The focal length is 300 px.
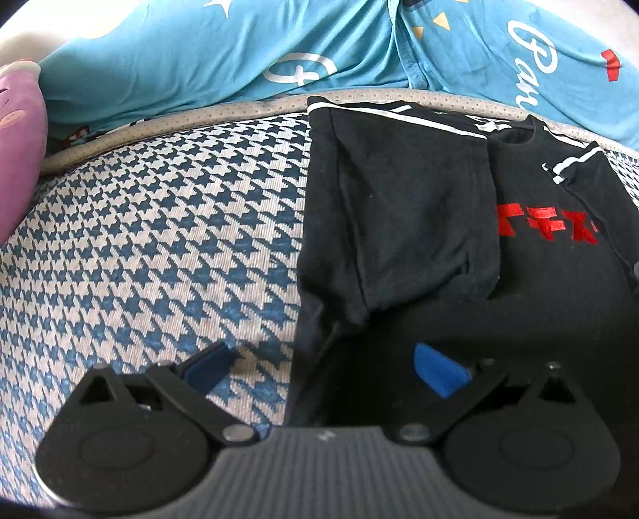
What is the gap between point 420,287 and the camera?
0.493 feet

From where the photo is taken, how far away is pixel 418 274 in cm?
15.3

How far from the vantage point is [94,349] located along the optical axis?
0.149 m

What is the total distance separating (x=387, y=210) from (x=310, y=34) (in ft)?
0.736

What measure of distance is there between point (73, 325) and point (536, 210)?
357 millimetres

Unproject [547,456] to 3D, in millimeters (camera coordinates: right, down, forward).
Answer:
(49, 40, 43)

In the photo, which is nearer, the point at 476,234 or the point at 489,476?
the point at 489,476

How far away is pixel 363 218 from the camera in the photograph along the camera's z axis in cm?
17.3

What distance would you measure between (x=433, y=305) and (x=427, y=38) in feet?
0.938

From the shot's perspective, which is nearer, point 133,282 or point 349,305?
point 349,305

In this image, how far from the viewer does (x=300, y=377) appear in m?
0.130

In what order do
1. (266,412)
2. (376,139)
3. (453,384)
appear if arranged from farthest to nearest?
1. (376,139)
2. (266,412)
3. (453,384)

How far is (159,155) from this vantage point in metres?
0.243

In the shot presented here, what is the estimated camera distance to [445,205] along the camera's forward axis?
17.4 cm

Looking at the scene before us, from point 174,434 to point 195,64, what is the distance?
35.3cm

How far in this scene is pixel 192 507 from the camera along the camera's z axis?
0.037 meters

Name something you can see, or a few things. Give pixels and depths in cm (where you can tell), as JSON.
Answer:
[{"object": "black T-shirt", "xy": [531, 319], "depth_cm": 14.6}, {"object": "blue printed quilt", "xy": [200, 52], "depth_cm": 23.9}, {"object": "purple plush toy", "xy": [16, 152]}]

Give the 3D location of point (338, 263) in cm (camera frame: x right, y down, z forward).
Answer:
(0.7, -0.6, 15.7)
